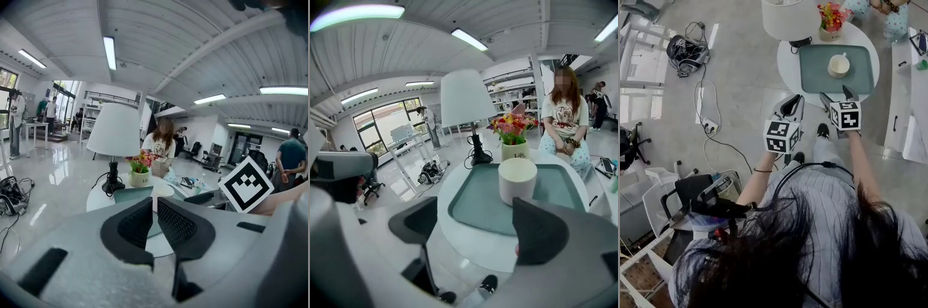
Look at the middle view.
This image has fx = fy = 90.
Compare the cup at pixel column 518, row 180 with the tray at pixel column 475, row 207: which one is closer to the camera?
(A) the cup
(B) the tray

(A) the cup

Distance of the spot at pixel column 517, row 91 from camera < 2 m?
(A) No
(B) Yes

(A) No

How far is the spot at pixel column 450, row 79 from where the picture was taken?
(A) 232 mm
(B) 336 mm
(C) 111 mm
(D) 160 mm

(A) 232 mm

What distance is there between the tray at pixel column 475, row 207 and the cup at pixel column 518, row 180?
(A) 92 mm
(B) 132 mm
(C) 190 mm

(B) 132 mm

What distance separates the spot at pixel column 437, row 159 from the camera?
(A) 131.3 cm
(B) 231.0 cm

(B) 231.0 cm

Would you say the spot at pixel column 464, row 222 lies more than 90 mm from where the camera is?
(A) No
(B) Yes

(B) Yes

